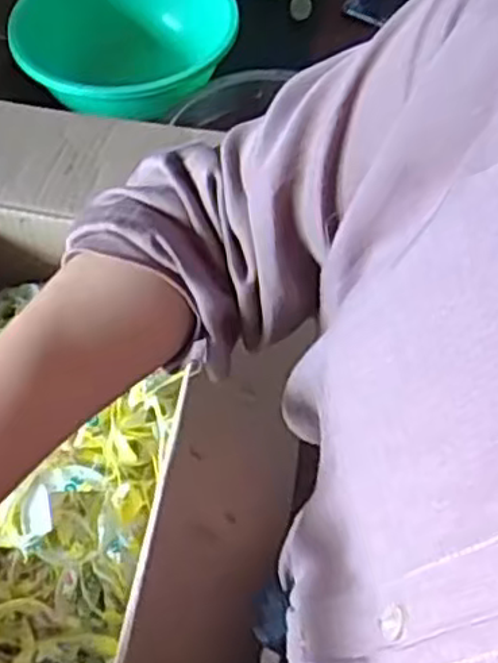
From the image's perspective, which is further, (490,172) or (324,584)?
(324,584)

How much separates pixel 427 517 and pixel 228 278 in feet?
0.48

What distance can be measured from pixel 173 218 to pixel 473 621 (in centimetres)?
20.3

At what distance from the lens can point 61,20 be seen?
86.1 centimetres

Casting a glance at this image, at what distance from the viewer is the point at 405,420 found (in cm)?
27.5

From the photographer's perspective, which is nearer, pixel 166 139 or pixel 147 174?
pixel 147 174

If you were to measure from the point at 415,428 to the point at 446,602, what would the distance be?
53 mm

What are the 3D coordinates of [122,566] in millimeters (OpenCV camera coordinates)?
(-87, 161, 574)

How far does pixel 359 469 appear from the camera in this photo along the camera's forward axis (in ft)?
0.96

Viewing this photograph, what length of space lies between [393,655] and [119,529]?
12.92 inches

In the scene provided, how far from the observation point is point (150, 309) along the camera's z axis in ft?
1.18

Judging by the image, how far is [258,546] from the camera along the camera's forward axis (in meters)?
0.56

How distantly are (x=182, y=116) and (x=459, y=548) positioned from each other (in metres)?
0.65

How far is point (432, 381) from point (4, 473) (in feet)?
0.55

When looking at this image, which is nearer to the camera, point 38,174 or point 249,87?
point 38,174

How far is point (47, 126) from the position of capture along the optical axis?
70.2 centimetres

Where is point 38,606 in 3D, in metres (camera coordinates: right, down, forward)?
(-0.139, 0.181, 0.548)

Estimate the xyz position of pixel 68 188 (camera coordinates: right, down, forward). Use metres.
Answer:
(-0.145, -0.114, 0.661)

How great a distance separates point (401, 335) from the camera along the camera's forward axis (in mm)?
278

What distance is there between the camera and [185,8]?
927mm

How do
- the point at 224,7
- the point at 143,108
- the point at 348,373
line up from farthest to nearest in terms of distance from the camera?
the point at 224,7
the point at 143,108
the point at 348,373

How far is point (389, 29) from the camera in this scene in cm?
31.3

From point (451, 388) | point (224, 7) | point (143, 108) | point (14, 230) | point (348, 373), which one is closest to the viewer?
point (451, 388)
